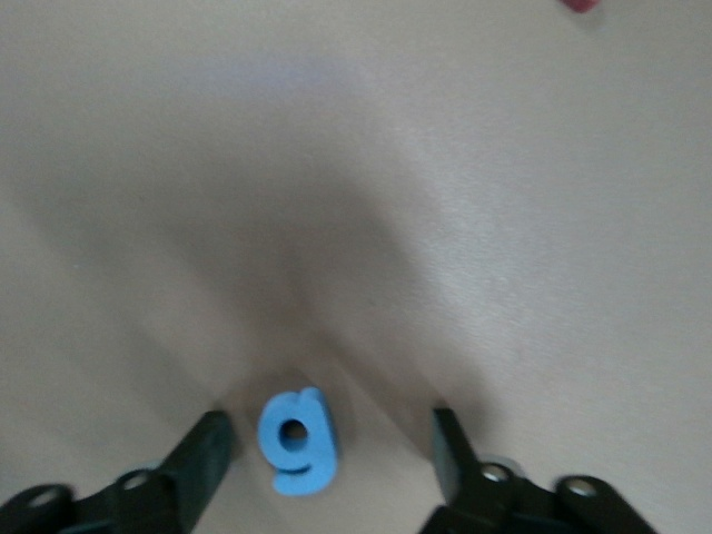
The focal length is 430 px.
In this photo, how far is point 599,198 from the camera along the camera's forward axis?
13.4cm

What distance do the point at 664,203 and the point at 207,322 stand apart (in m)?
0.150

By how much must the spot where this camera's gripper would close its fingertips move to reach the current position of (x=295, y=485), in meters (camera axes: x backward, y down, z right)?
(0.033, 0.007, -0.009)

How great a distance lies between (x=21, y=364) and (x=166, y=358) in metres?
0.048

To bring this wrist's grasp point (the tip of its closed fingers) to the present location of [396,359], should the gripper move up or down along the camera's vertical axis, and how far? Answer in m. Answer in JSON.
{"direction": "up", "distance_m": 0.030}

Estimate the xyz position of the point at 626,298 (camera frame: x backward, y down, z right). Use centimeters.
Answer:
(-13.7, 1.0, 8.6)

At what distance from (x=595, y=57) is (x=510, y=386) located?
106mm

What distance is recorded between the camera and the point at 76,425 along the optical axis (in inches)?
5.55

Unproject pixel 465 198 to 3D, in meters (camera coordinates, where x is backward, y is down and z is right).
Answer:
(-0.134, -0.022, 0.033)

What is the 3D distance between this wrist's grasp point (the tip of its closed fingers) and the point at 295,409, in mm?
40

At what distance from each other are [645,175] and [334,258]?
3.98 inches

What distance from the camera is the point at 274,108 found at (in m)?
0.130

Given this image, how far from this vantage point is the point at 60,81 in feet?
0.425

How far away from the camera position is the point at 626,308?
13.7 cm

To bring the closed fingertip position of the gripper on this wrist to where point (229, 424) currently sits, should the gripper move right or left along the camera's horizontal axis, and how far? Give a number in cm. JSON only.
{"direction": "left", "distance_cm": 3.2}

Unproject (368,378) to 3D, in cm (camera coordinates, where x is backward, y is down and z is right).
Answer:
(-14.0, 3.6, 0.3)

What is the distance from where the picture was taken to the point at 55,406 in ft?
0.461

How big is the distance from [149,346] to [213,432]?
0.113 feet

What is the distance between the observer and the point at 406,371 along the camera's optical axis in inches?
5.48

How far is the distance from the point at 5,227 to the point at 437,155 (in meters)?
0.138

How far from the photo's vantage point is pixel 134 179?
5.22 inches

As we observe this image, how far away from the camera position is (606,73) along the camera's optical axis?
0.131 m
